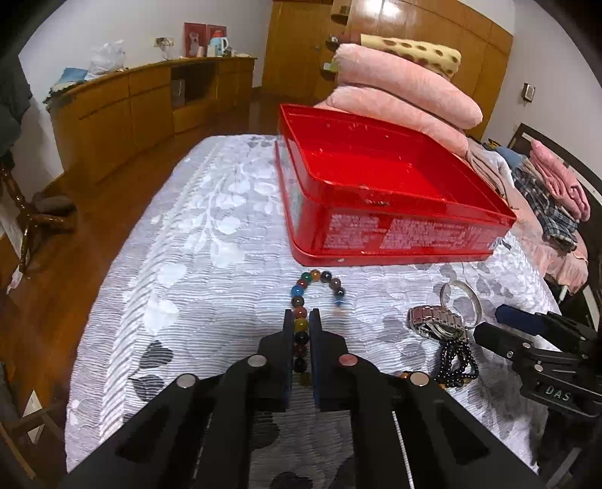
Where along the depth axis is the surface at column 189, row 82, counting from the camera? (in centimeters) Approx. 141.8 centimeters
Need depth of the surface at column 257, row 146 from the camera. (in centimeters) Approx. 30.1 centimeters
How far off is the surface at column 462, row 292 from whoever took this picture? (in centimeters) Approx. 17.4 centimeters
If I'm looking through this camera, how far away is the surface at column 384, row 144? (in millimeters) Approx. 322 millimeters
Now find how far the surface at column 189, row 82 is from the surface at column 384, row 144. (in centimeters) Approx. 206.0 centimeters
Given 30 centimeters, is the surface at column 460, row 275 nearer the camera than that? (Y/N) Y
